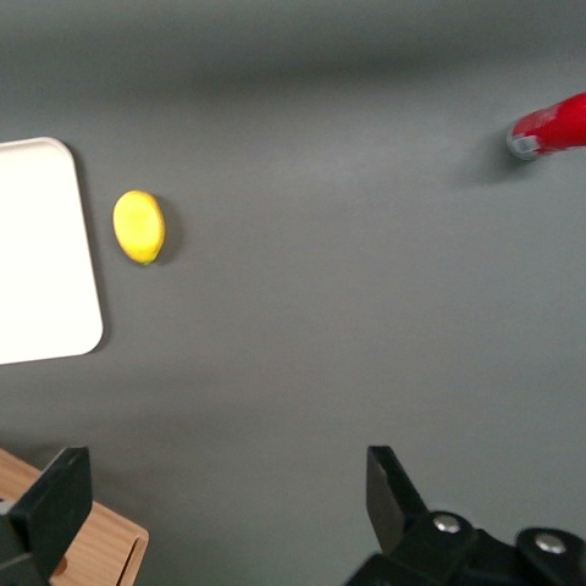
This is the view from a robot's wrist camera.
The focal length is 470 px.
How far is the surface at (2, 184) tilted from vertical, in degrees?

89 degrees

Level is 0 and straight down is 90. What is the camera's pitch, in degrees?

81 degrees

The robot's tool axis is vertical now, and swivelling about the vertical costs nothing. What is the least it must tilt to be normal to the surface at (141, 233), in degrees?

4 degrees

